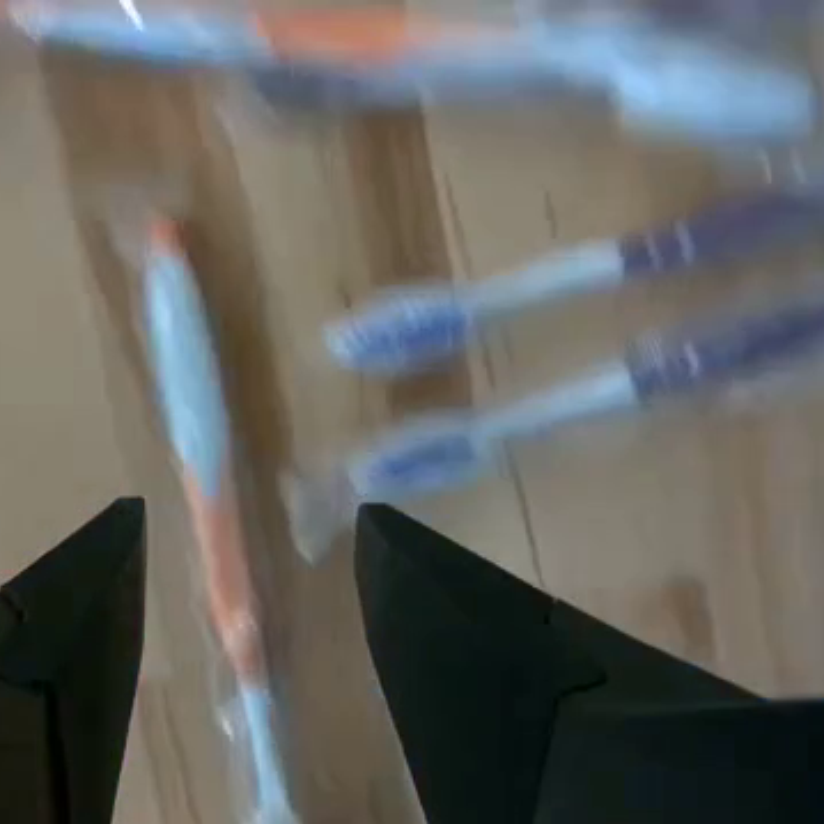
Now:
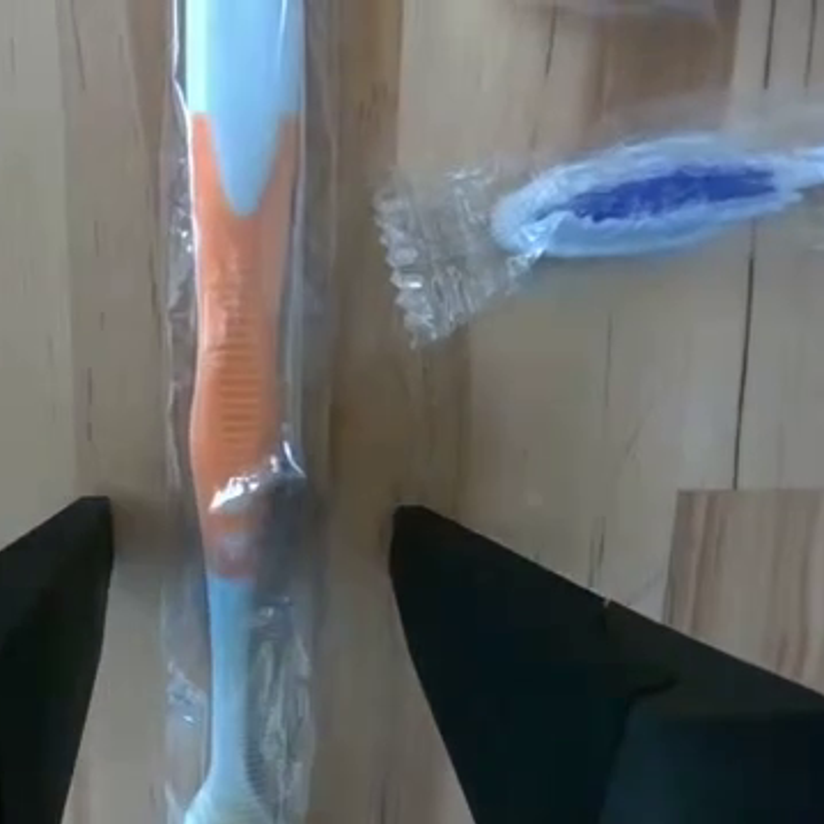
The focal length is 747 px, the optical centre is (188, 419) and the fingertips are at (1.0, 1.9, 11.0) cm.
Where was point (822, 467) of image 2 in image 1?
[598, 576]
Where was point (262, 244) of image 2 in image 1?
[225, 515]
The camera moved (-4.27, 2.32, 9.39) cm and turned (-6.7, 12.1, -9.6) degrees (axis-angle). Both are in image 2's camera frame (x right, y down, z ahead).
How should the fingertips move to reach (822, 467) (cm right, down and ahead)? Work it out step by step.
Same point in image 1: (598, 576)
Lens distortion: small
Without the rotation = (598, 576) rotated by (6.7, -12.1, 9.6) degrees = (385, 524)
Disparity in x = 385 - 822 = -437 px
Pixels from centre = 385 - 188 = 197 px
Depth = (focal length * move right - pixels from centre * move ahead) / disparity = (747 * (-4.27) - 197 * 9.39) / (-437) = (-3189.69 - 1849.83) / (-437) = -5039.52 / (-437) = 11.5 cm
Right of the camera = (x - centre x) * depth / focal length = (822 - 188) * 11.5 / 747 = 9.8 cm
Down from the camera = (y - centre y) * depth / focal length = (467 - 419) * 11.5 / 747 = 0.7 cm
Offset = (right, down, depth) - fingertips = (9.8, 0.7, 11.5) - (1.0, 1.9, 11.0) = (8.8, -1.2, 0.5) cm
Is that point where the fingertips would close? no
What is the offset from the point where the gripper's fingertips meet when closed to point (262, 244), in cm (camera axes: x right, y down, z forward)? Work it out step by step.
Same point in image 1: (225, 515)
Lens distortion: small
Without the rotation = (225, 515) rotated by (6.7, -12.1, 9.6) degrees = (58, 419)
Disparity in x = 58 - 262 = -204 px
Pixels from centre = 58 - 188 = -130 px
Depth = (focal length * move right - pixels from centre * move ahead) / disparity = (747 * (-4.27) - (-130) * 9.39) / (-204) = (-3189.69 - (-1220.7)) / (-204) = -1968.99 / (-204) = 9.7 cm
Right of the camera = (x - centre x) * depth / focal length = (262 - 188) * 9.7 / 747 = 1.0 cm
Down from the camera = (y - centre y) * depth / focal length = (244 - 419) * 9.7 / 747 = -2.3 cm
Offset = (right, down, depth) - fingertips = (1.0, -2.3, 9.7) - (1.0, 1.9, 11.0) = (0.0, -4.2, -1.3) cm
Is that point where the fingertips would close? no
